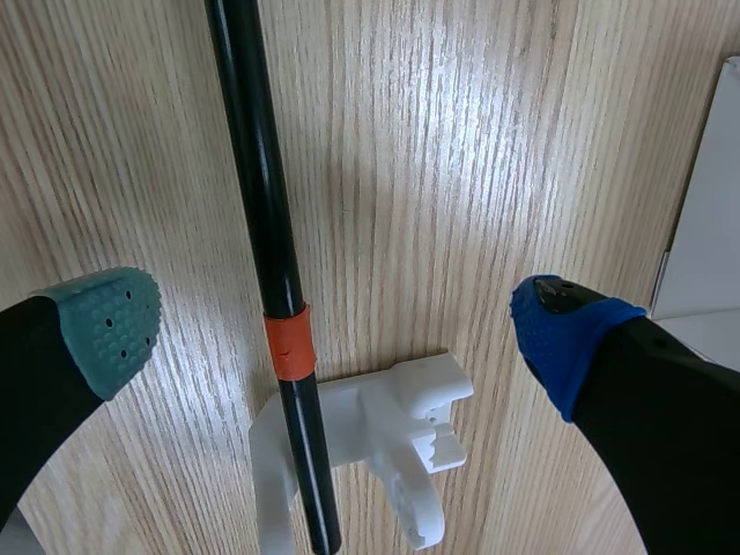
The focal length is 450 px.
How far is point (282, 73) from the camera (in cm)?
12.3
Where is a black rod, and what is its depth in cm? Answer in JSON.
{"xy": [259, 209], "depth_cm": 10.6}
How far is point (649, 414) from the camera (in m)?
0.073
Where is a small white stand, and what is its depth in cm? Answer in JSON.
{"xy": [382, 451], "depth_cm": 16.1}
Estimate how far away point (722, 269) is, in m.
0.176
